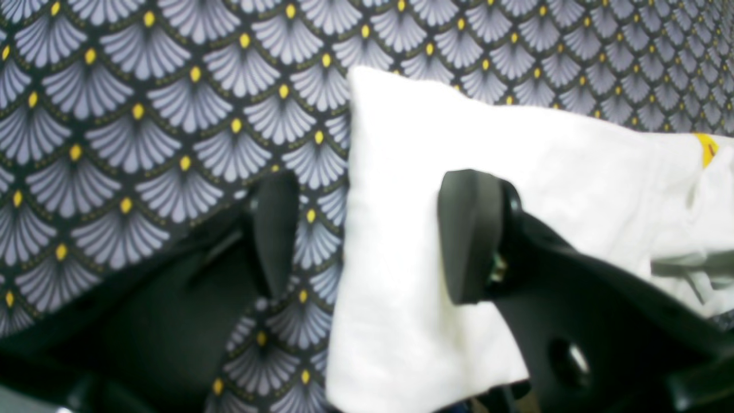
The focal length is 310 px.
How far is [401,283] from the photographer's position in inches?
5.13

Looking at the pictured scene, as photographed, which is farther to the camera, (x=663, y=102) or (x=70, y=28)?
(x=663, y=102)

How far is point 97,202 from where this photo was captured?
0.13 meters

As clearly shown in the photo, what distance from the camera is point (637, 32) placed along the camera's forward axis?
0.23 meters

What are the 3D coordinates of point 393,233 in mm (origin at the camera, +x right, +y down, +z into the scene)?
(8, 10, 132)

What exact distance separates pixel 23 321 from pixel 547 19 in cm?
31.5

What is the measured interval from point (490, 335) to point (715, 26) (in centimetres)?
34.1

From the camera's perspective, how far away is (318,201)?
0.511 ft

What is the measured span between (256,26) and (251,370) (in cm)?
16.3

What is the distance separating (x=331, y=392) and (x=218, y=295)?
83 millimetres

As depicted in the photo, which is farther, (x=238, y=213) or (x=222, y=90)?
(x=222, y=90)

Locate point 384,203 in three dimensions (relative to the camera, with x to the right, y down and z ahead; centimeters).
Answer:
(0.5, -0.2, 13.2)

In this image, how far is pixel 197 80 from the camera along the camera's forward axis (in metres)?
0.14

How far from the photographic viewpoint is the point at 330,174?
158 mm

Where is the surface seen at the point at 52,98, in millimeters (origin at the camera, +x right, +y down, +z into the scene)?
(-131, -45, 124)

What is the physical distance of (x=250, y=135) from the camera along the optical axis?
0.15 m

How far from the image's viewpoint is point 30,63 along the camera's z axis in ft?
0.40

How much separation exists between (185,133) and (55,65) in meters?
0.06

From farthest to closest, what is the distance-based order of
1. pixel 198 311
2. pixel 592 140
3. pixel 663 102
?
pixel 663 102 → pixel 592 140 → pixel 198 311

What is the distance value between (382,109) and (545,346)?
10.2 centimetres

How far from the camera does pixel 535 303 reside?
0.07 meters

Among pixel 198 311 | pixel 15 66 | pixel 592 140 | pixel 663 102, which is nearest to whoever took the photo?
pixel 198 311

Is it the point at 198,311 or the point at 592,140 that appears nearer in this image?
the point at 198,311
